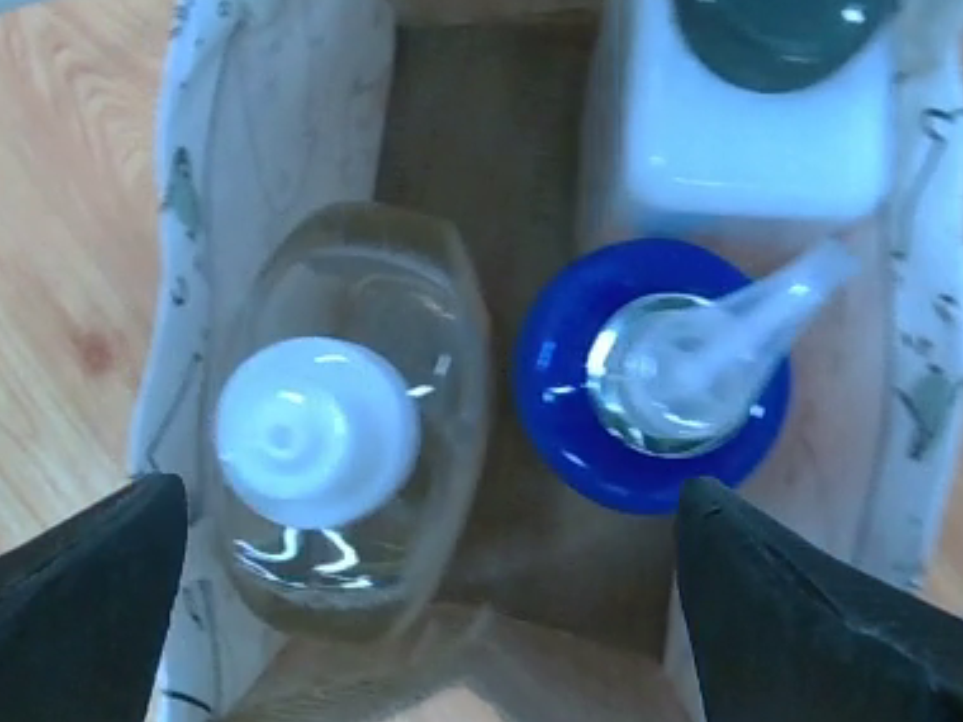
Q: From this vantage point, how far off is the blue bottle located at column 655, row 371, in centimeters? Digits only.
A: 15.4
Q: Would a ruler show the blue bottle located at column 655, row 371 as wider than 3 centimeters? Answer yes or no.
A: Yes.
